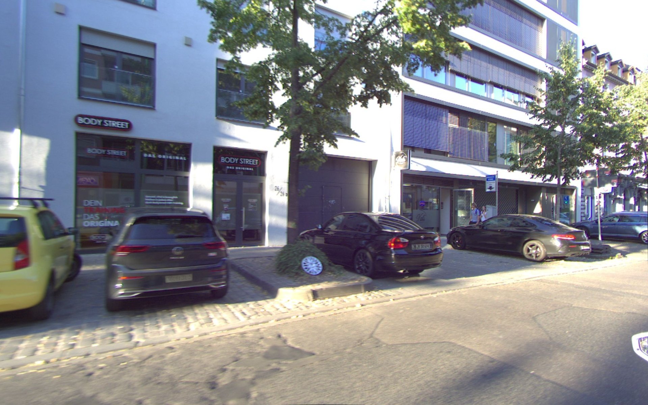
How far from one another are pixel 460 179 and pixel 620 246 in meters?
7.58

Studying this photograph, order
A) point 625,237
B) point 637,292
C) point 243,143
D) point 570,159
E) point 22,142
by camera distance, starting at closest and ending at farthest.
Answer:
point 637,292 < point 22,142 < point 243,143 < point 570,159 < point 625,237

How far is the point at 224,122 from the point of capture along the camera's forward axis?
11453 millimetres

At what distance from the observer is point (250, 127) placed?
11.9 metres

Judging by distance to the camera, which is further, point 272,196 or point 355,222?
point 272,196

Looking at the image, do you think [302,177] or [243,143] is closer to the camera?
[243,143]

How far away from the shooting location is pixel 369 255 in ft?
23.6

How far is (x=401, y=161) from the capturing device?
14.6m

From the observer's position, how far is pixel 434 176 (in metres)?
17.3

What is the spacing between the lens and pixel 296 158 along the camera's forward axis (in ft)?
24.3

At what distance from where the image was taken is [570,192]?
24131 millimetres

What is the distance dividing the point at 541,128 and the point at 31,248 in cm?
1625

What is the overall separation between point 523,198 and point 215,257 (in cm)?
2349

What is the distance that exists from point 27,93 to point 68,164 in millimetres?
1958

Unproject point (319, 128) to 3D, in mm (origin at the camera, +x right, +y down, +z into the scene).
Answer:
(-171, -1870, 8409)

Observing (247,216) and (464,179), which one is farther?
(464,179)

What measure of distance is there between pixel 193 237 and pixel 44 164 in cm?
713

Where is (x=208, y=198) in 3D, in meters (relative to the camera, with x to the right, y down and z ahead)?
(-3.97, -0.21, 11.20)

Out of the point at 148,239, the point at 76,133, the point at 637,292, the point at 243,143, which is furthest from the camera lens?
the point at 243,143

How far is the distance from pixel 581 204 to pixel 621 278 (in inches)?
932

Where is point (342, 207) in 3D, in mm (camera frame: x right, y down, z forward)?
(701, 119, 14580)

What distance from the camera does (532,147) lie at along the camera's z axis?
1383 centimetres

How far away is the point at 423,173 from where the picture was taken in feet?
55.0
